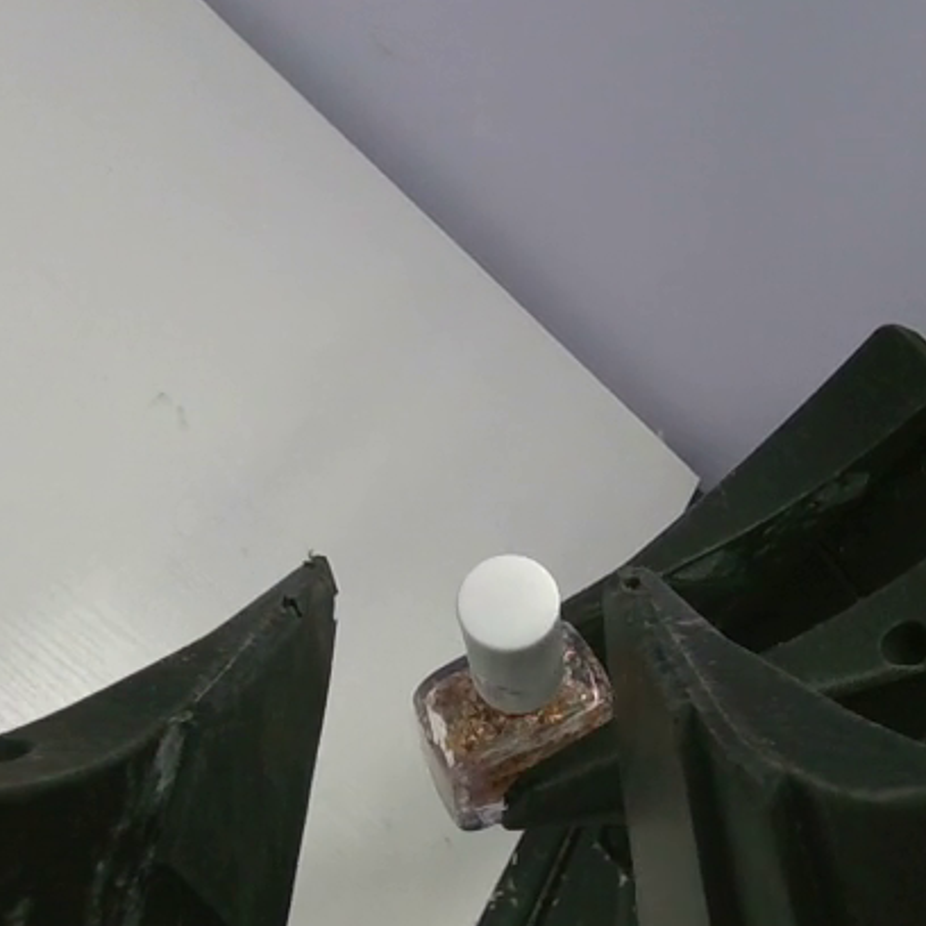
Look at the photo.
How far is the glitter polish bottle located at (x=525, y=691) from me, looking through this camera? 14.8 cm
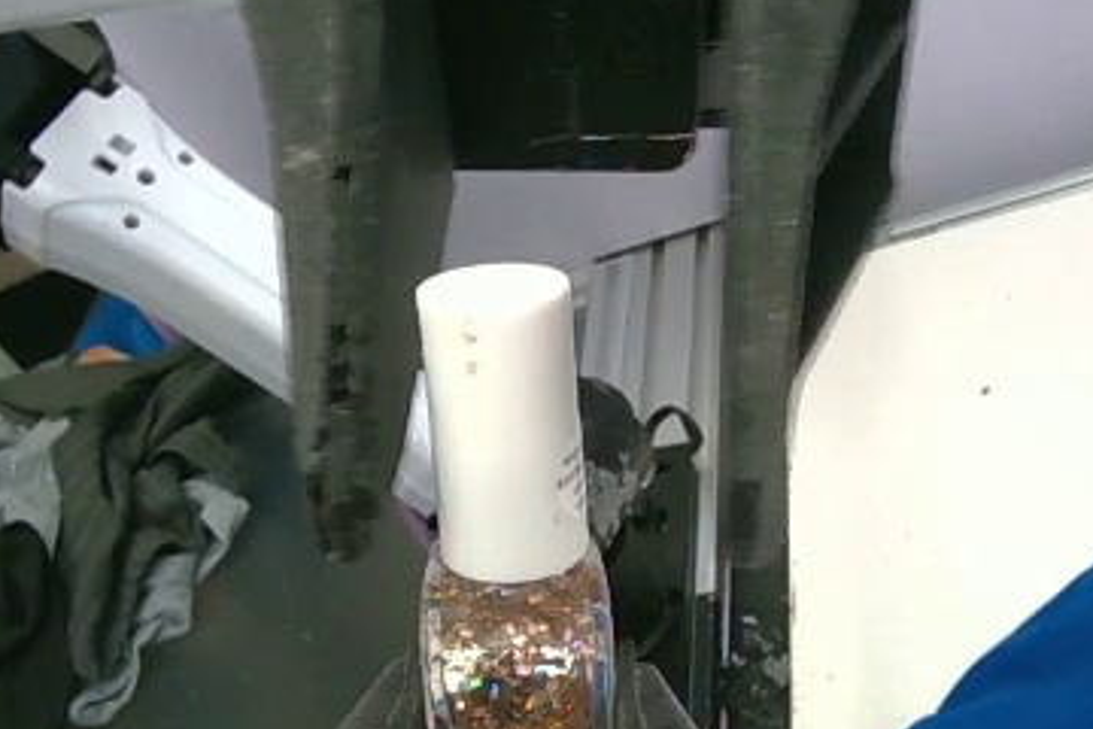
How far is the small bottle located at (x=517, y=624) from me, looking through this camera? 12.1 cm
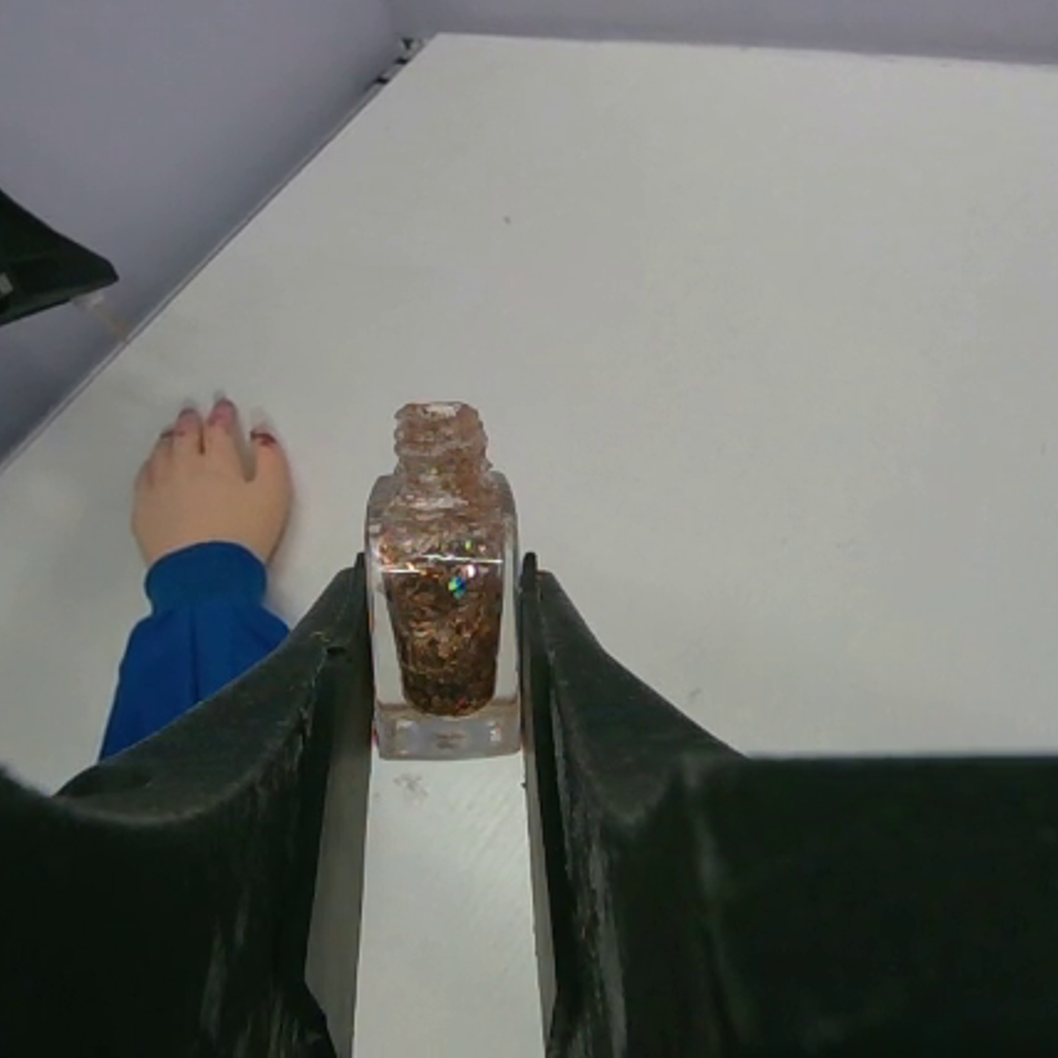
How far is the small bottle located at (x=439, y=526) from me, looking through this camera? 12.1 cm
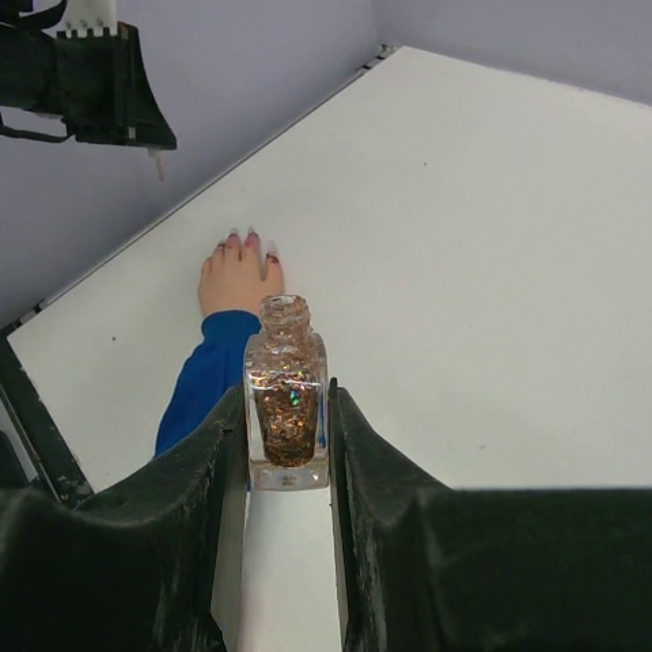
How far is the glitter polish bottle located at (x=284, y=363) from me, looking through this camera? 12.4 cm
